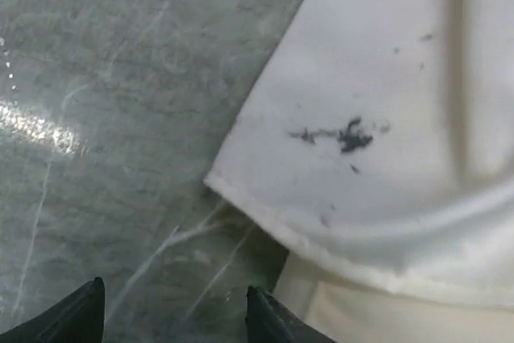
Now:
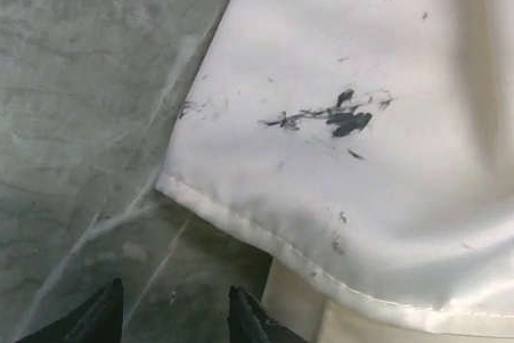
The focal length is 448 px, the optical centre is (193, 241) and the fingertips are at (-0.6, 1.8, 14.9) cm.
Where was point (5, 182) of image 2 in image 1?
[115, 199]
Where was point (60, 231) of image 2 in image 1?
[150, 237]
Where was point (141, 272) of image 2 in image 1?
[206, 274]
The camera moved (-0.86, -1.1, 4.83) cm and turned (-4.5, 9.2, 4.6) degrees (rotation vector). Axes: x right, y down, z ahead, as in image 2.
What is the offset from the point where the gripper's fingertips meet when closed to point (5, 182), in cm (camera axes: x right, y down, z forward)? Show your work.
Match in image 1: (115, 199)
Lens distortion: small, but the parallax is too slight for a reliable depth
Depth ≈ 13.3 cm
Right of the camera = (x − centre x) × depth / focal length = (5 − 193) × 13.3 / 448 = -5.6 cm
Down from the camera = (y − centre y) × depth / focal length = (182 − 241) × 13.3 / 448 = -1.8 cm
Offset = (right, down, depth) − fingertips = (-5.6, -1.8, 13.3) − (-0.6, 1.8, 14.9) = (-5.0, -3.6, -1.6) cm
Is that point where the fingertips would close? no
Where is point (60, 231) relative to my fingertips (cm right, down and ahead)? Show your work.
Match in image 1: (150, 237)
Lens distortion: small
Without the rotation = (150, 237) rotated by (4.5, -9.2, -4.6) degrees = (74, 208)
Disparity in y = 208 − 231 = -23 px
Pixels from centre = 208 − 241 = -33 px
Depth = (focal length × move down − pixels from centre × move ahead) / disparity = (448 × (-1.1) − (-33) × 4.83) / (-23) = (-492.8 − (-159.39)) / (-23) = -333.41 / (-23) = 14.5 cm
Right of the camera = (x − centre x) × depth / focal length = (60 − 193) × 14.5 / 448 = -4.3 cm
Down from the camera = (y − centre y) × depth / focal length = (231 − 241) × 14.5 / 448 = -0.3 cm
Offset = (right, down, depth) − fingertips = (-4.3, -0.3, 14.5) − (-0.6, 1.8, 14.9) = (-3.7, -2.1, -0.4) cm
Is that point where the fingertips would close? maybe
